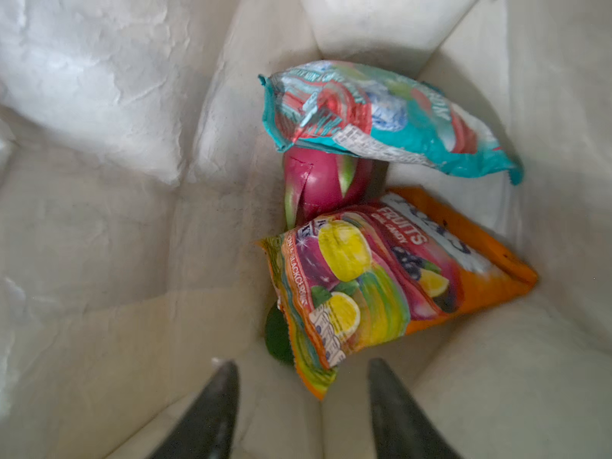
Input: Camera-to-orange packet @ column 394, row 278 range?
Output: 15.4 centimeters
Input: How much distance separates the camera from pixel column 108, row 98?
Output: 13.0 centimeters
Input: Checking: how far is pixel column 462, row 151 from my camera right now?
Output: 14.1 centimeters
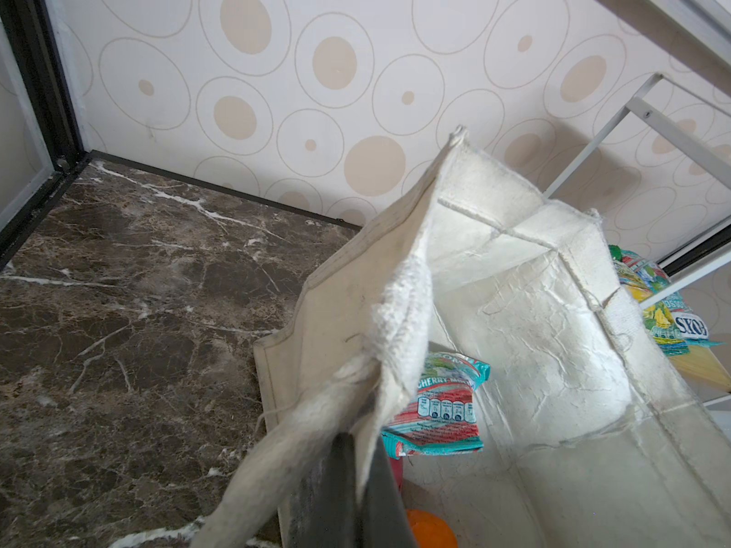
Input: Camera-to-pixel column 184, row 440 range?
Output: 27.4 centimeters
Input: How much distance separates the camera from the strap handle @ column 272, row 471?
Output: 7.8 centimeters
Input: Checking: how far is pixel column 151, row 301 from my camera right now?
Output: 33.3 centimeters
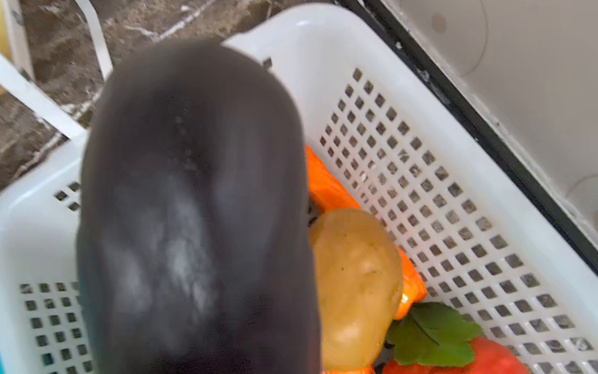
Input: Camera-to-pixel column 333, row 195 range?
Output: 27.8 centimeters
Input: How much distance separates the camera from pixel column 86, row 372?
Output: 19.9 centimeters
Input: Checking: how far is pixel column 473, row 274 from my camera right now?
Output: 23.7 centimeters
